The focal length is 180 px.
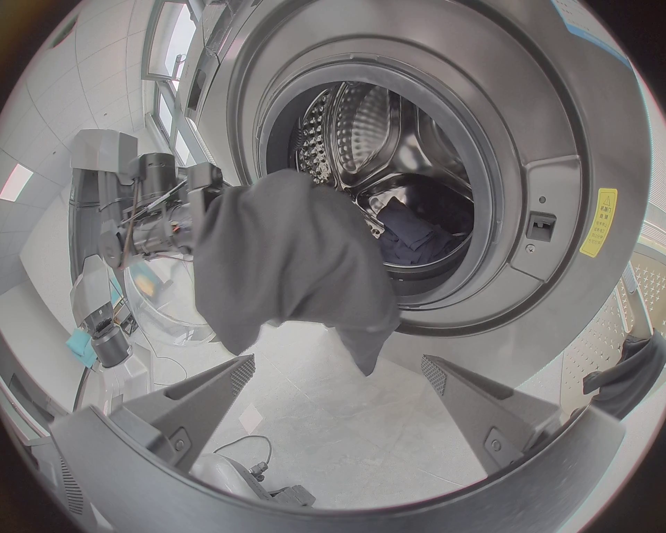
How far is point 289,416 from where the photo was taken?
44.9 centimetres

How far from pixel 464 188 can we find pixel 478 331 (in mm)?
303

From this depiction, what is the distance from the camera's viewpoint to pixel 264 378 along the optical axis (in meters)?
0.585

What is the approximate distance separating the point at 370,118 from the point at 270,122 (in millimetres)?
294

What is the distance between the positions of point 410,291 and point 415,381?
1.112 feet

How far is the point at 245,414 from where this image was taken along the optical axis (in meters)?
0.483

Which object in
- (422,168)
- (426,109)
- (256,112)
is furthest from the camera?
(422,168)

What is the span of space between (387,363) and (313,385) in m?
0.244

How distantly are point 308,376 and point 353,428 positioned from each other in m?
0.224

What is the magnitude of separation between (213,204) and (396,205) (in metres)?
0.352

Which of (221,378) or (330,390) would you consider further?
(330,390)

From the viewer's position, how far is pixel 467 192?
1.060 feet

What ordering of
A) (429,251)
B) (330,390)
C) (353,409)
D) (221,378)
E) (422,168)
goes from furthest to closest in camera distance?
(330,390)
(353,409)
(422,168)
(429,251)
(221,378)

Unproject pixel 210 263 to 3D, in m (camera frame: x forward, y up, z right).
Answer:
(0.117, 0.001, -0.091)

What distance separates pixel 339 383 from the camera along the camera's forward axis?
491 mm

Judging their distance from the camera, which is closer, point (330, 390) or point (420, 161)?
point (420, 161)

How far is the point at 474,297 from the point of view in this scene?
169mm

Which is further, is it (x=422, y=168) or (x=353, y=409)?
(x=353, y=409)

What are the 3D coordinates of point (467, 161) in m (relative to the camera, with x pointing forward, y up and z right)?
(0.096, 0.072, 0.093)

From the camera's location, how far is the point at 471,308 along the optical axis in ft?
0.595

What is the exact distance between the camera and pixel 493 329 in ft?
0.549

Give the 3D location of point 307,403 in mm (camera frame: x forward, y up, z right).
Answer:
(469, -424, -80)

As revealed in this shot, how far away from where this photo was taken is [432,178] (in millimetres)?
349
